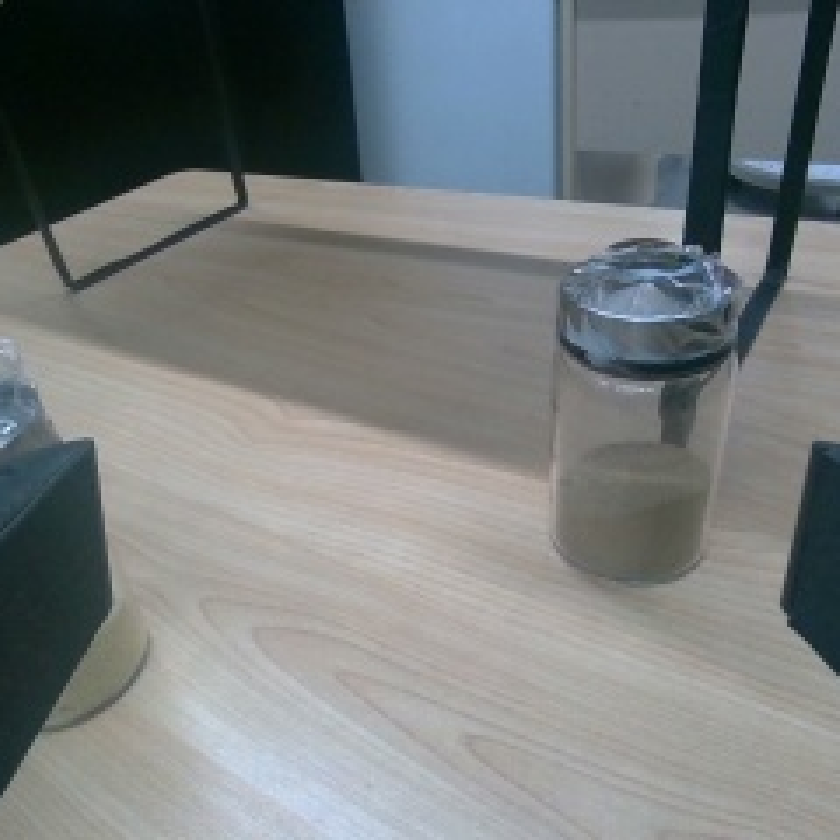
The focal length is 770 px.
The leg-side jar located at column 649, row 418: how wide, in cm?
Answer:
6.1
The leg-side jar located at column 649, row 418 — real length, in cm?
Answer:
13.1
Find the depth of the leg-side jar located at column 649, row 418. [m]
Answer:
0.259
